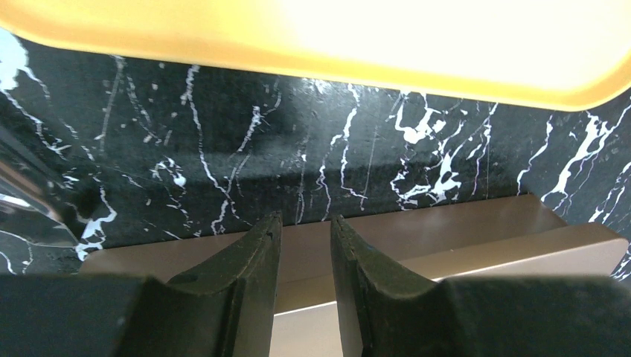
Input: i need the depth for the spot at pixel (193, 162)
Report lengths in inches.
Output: ~6.7in
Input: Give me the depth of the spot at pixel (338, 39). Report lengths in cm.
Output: ~14.2cm
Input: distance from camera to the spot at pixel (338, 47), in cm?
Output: ~14.4cm
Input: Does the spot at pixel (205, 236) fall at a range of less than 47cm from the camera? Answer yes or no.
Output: yes
